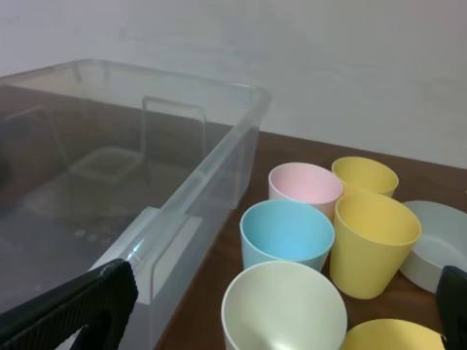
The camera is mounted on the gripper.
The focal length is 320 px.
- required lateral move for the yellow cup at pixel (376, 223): Right
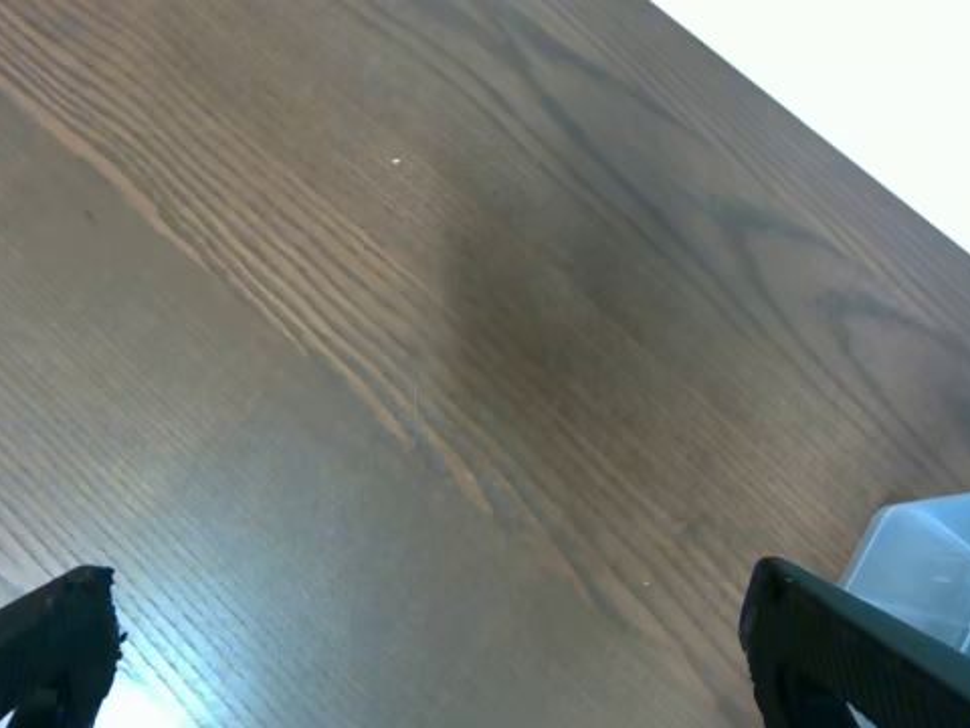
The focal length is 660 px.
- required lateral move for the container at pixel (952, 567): Right
